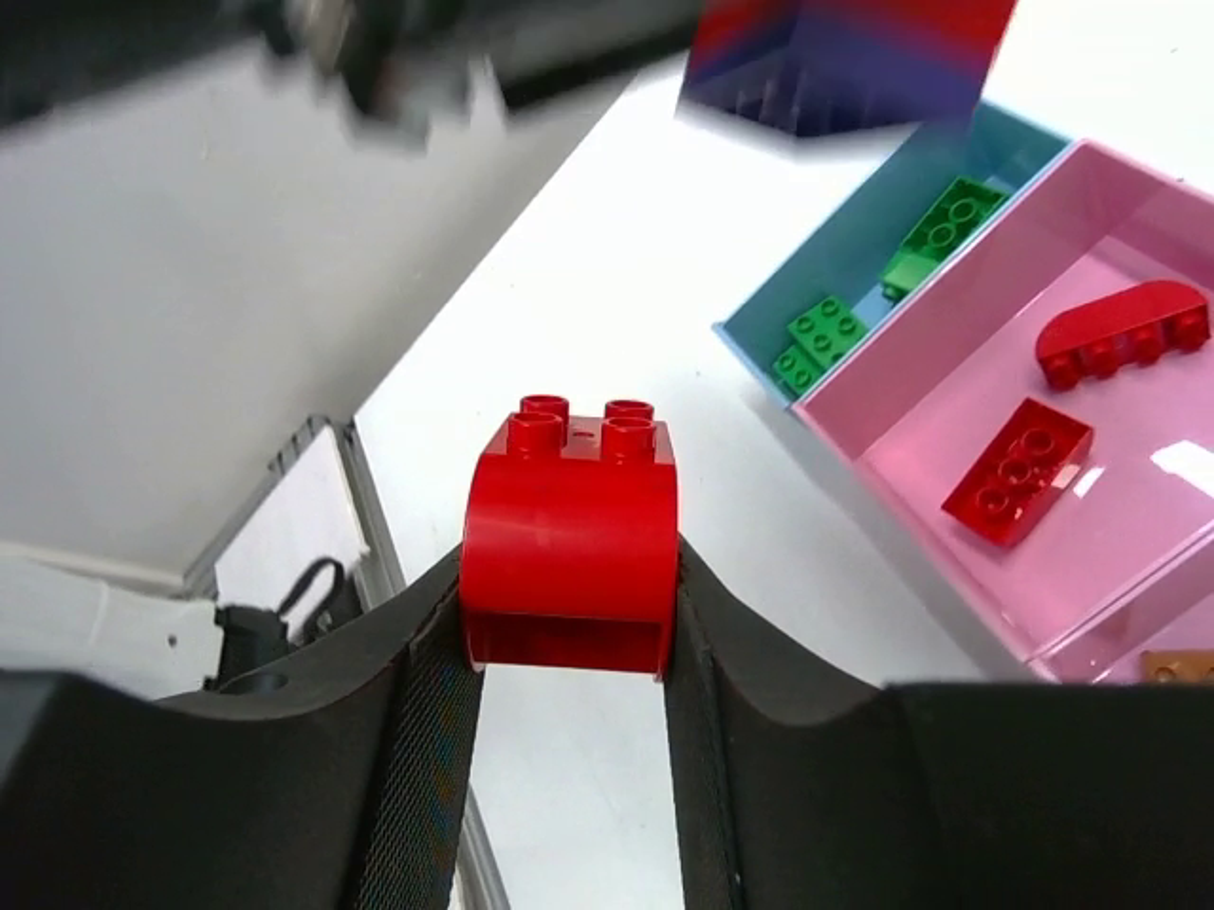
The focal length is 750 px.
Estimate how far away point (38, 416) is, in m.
0.692
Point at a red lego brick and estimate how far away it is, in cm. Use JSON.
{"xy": [571, 529], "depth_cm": 11.3}
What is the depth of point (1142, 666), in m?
0.287
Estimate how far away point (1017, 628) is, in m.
0.324
